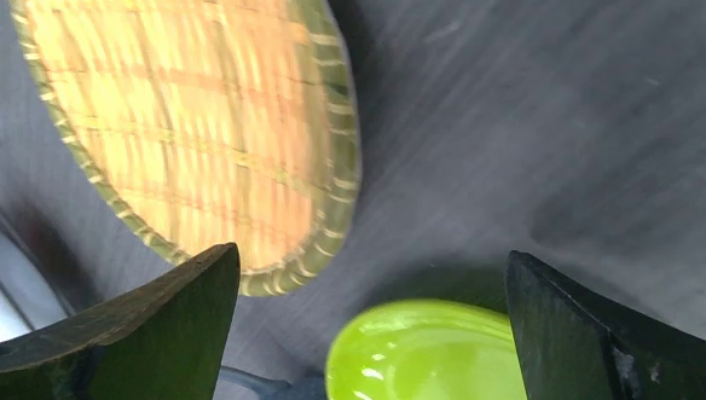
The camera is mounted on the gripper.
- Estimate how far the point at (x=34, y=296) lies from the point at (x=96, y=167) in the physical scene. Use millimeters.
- 157 millimeters
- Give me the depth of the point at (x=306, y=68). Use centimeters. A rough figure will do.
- 15 centimeters
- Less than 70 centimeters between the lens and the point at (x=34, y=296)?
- Yes
